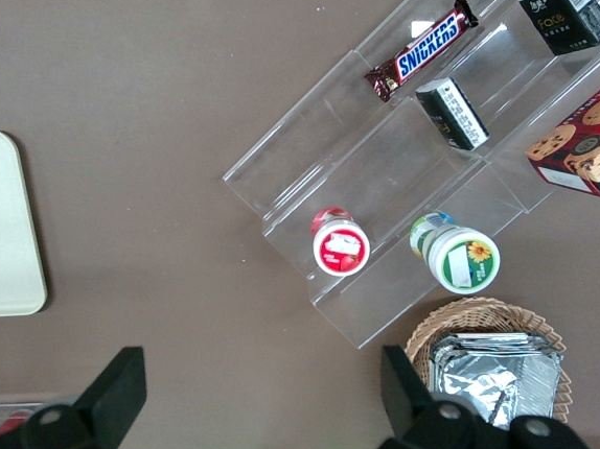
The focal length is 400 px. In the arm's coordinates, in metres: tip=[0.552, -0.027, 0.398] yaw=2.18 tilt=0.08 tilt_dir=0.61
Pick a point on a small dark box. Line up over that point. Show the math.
Small dark box: pixel (564, 12)
Spot straight below the gripper: (284, 187)
Error right in the picture ≈ 0.274 m
Error up in the picture ≈ 0.185 m
Picture right, in the arm's axes = (cos(yaw), sin(yaw)) = (cos(2.18), sin(2.18)) = (-0.572, 0.820)
Picture up, in the arm's axes = (-sin(yaw), cos(yaw)) = (-0.820, -0.572)
Move = error right × picture right + error up × picture up = 0.274 × (-0.572, 0.820) + 0.185 × (-0.820, -0.572) = (-0.308, 0.119) m
Target = tip + move = (0.552, -0.027) + (-0.308, 0.119) = (0.244, 0.092) m
Length of the move = √((-0.308)² + 0.119²) = 0.330 m
Lined up to begin with (within 0.02 m)? 0.330 ≥ 0.02, so no
